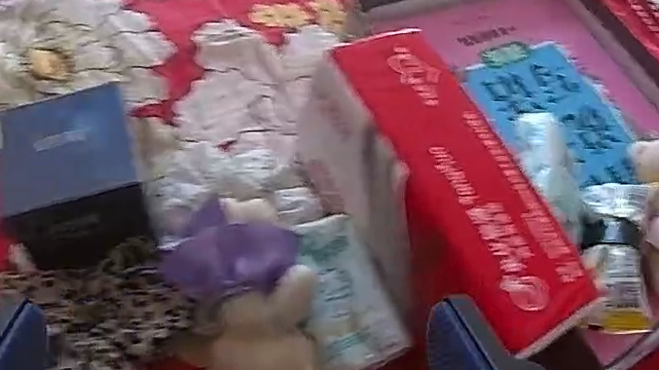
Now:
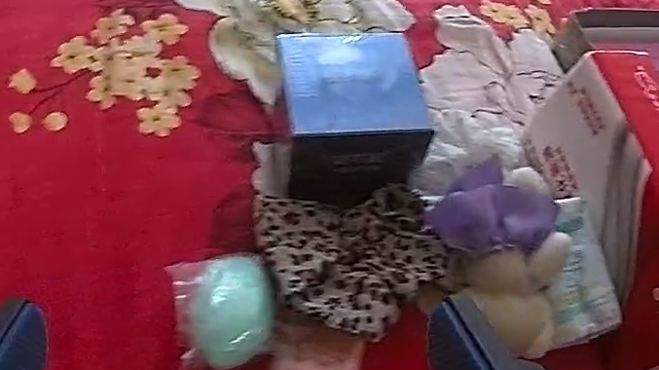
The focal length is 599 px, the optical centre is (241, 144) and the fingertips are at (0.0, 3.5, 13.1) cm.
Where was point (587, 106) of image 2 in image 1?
[332, 111]
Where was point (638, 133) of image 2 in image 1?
[388, 132]
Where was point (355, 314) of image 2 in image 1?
out of view
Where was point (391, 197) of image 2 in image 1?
[133, 251]
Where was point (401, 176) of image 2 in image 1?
[142, 227]
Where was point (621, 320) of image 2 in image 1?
[410, 343]
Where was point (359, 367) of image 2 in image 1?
out of view
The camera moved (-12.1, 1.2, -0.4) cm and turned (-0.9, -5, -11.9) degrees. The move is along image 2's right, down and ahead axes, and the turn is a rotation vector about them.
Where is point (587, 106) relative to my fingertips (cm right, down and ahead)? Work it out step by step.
Same point in image 1: (332, 111)
Lens distortion: too large to triangulate
Depth: about 29.7 cm
Right of the camera: about 19.5 cm
Down from the camera: about -2.1 cm
Offset = (right, down, depth) - fingertips = (19.5, -2.1, 29.7) - (0.0, 3.5, 13.1) = (19.5, -5.6, 16.6) cm
Between the fingers? no
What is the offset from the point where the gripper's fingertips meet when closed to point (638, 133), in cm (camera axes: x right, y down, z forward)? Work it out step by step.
Same point in image 1: (388, 132)
Lens distortion: too large to triangulate
Depth: about 26.9 cm
Right of the camera: about 21.1 cm
Down from the camera: about -0.6 cm
Offset = (right, down, depth) - fingertips = (21.1, -0.6, 26.9) - (0.0, 3.5, 13.1) = (21.1, -4.1, 13.8) cm
Between the fingers? no
